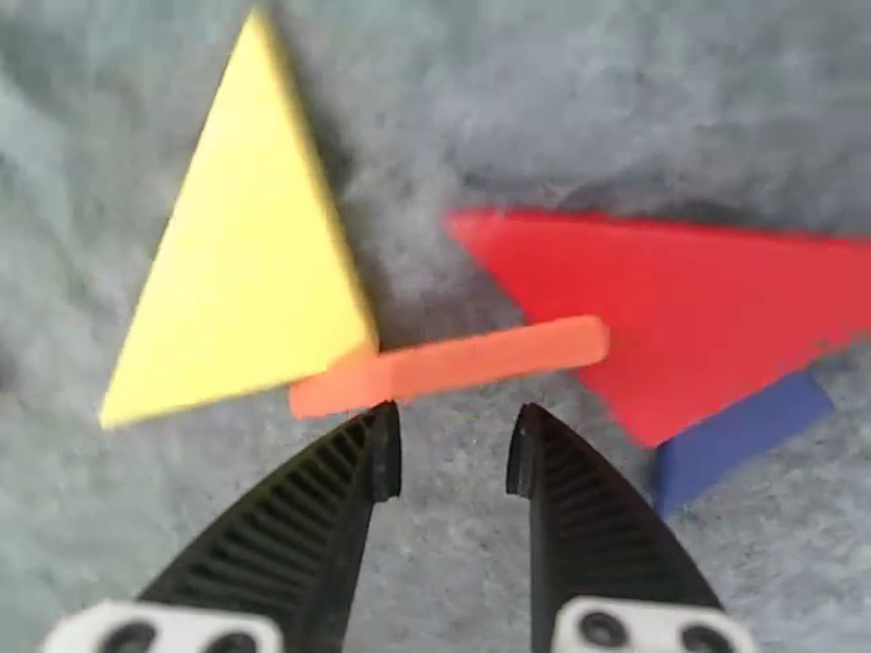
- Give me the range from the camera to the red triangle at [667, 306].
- 12.8 cm
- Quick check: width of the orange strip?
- 1.1 cm
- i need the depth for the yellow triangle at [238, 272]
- 12.8 cm
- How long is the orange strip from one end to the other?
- 7.4 cm
